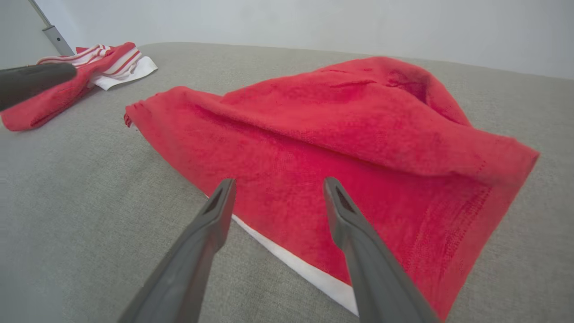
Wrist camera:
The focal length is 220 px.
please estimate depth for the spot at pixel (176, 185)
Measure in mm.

Close to 207 mm.

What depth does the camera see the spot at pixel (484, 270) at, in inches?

I'd estimate 5.3 in.

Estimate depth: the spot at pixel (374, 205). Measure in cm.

Somewhere near 15.6 cm.

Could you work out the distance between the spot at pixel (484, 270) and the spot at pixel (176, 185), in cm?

~24.8 cm

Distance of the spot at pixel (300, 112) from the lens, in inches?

Somewhere near 7.0 in.

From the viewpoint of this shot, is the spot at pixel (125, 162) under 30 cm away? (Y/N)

Y

